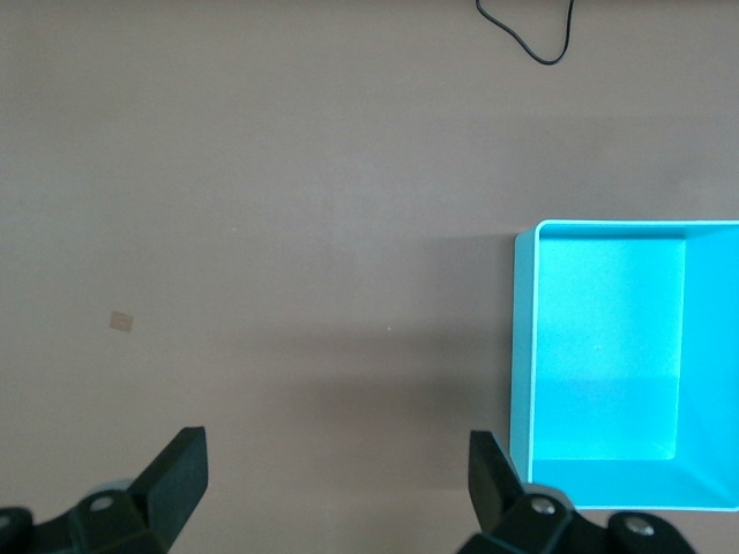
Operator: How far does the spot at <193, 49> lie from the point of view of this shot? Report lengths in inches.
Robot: 22.3 in
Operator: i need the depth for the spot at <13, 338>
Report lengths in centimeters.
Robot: 59.1 cm
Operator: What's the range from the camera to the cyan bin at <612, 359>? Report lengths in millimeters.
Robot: 582 mm
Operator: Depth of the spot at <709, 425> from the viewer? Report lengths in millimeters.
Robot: 535 mm
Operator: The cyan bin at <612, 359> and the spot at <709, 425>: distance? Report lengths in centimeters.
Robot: 12.6 cm
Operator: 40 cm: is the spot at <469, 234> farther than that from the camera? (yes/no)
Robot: yes
